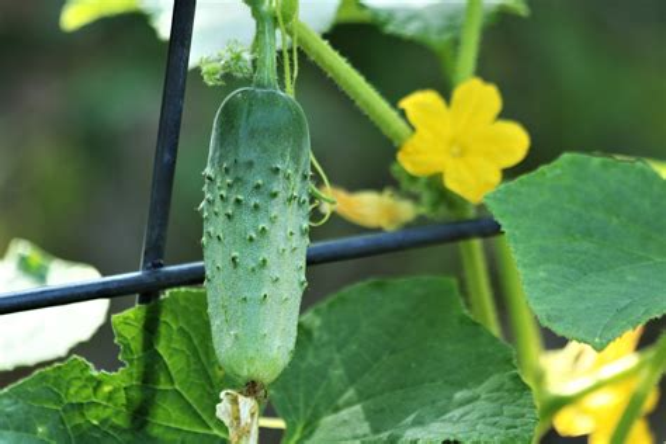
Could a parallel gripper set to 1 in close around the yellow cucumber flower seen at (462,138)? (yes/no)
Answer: No.
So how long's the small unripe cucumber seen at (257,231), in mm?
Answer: Approximately 95 mm.
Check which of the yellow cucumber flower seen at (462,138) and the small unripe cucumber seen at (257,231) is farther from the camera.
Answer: The yellow cucumber flower.
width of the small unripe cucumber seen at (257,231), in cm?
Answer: Approximately 3.3 cm.
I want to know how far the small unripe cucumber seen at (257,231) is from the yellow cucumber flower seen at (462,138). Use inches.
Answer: Approximately 6.4 in.
